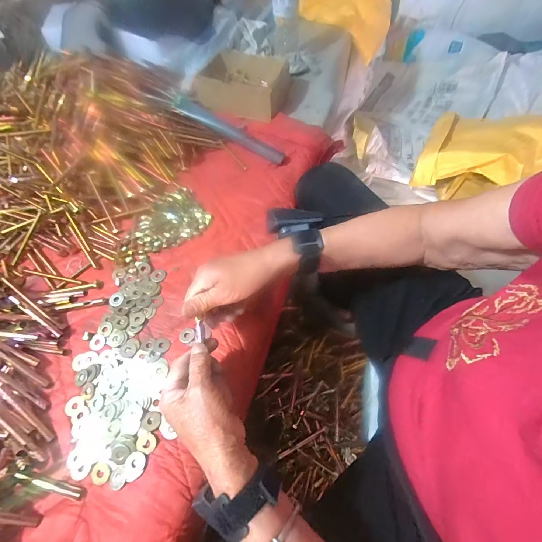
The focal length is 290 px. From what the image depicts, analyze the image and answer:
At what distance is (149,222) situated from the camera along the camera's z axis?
0.514 m

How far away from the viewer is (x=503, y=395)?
0.223m

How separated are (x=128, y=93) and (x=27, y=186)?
0.247m

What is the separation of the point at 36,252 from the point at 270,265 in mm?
429

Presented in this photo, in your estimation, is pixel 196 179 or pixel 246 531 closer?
pixel 246 531

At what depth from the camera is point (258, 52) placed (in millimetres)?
797

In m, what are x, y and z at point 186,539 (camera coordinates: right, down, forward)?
(-0.088, 0.281, 0.308)

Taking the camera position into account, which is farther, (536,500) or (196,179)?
(196,179)

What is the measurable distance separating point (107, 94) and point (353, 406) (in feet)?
2.565

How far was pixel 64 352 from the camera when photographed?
402 mm

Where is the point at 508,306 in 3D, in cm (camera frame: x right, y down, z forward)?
(20.9, 3.2, 25.9)

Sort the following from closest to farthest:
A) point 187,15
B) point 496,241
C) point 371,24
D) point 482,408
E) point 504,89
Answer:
point 482,408
point 496,241
point 187,15
point 371,24
point 504,89

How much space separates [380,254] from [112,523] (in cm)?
41.0

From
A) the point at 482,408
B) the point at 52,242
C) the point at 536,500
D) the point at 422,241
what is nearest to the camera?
the point at 536,500

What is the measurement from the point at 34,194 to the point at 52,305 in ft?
0.760

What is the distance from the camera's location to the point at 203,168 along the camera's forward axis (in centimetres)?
59.0

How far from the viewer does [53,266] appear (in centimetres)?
48.4

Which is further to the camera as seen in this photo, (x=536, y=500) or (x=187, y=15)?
(x=187, y=15)

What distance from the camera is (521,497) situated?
193 mm

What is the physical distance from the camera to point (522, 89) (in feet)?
4.116

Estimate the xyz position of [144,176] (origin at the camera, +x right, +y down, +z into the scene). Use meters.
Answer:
(-0.238, -0.178, 0.553)

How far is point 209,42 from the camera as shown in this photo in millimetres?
737

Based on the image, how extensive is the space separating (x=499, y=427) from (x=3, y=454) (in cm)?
48.1
